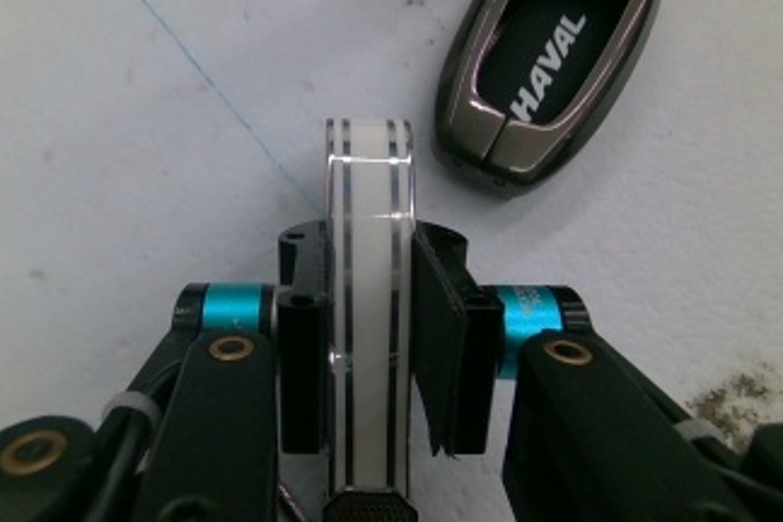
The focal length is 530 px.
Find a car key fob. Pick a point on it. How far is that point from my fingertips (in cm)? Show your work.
Where the fingertips would meet: at (361, 276), depth: about 11.4 cm
Car key fob: at (559, 18), depth: about 13.1 cm
Ahead = object depth - fingertip depth = 13.1 - 11.4 = 1.7 cm
Right of the fingertips: about 5.2 cm
Down from the fingertips: about -6.4 cm
Total distance = sqrt(ahead^2 + right^2 + down^2) = sqrt(1.7^2 + 5.2^2 + (-6.4)^2) = 8.4 cm
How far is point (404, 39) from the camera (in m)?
0.142
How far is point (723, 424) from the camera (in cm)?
10.8
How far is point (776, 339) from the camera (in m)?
0.114
